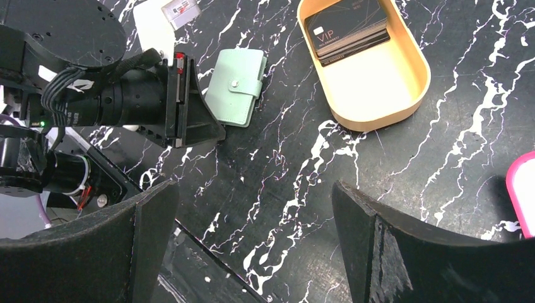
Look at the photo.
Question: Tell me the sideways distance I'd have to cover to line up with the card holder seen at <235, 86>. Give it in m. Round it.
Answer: 0.03 m left, roughly.

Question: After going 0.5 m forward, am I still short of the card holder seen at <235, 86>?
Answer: No.

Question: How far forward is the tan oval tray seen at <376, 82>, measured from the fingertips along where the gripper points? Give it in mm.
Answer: Approx. 184 mm.

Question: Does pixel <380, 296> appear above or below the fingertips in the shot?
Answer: Pixel <380, 296> appears below the fingertips in the shot.

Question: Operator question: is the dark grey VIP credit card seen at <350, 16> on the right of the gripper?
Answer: Yes.

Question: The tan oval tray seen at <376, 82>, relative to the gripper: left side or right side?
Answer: My answer: right.

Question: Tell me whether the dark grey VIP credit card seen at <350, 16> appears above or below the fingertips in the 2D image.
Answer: The dark grey VIP credit card seen at <350, 16> appears above the fingertips in the 2D image.

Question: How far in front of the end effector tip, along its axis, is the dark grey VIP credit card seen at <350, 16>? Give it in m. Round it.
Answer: 0.25 m or so.

